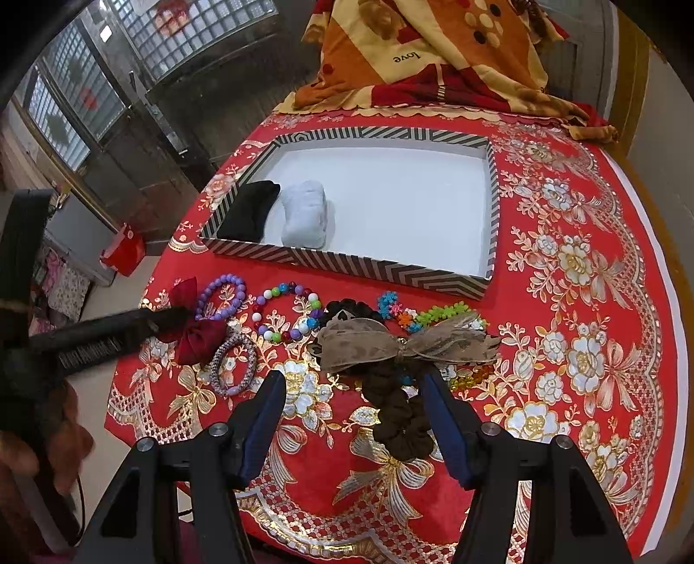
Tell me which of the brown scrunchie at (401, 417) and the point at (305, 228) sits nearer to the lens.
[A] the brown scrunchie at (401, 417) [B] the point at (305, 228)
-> [A] the brown scrunchie at (401, 417)
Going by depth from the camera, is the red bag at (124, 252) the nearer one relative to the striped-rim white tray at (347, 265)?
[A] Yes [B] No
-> [B] No
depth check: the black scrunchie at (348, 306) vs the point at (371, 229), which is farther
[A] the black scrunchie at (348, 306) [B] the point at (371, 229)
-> [B] the point at (371, 229)
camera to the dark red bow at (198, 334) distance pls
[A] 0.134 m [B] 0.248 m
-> [B] 0.248 m
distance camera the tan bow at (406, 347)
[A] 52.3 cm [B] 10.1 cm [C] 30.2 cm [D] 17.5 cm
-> [D] 17.5 cm
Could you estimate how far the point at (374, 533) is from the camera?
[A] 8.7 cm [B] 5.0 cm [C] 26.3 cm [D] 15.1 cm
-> [D] 15.1 cm
